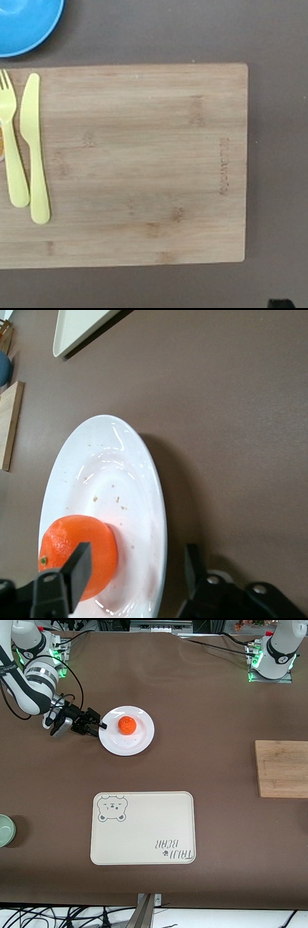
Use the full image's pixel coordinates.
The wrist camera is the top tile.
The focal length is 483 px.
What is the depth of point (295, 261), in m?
0.60
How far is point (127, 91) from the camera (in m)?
0.54
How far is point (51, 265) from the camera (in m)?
0.57
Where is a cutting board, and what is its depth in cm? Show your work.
Position in the image: (128, 185)
Edges: (98, 66), (103, 265)
Size in the image = √((103 - 98)² + (265 - 66)²) = 199 px
Real size ≈ 23.8 cm
Depth = focal length · real size / size in the image = 483 · 23.8 / 199 = 57.8 cm
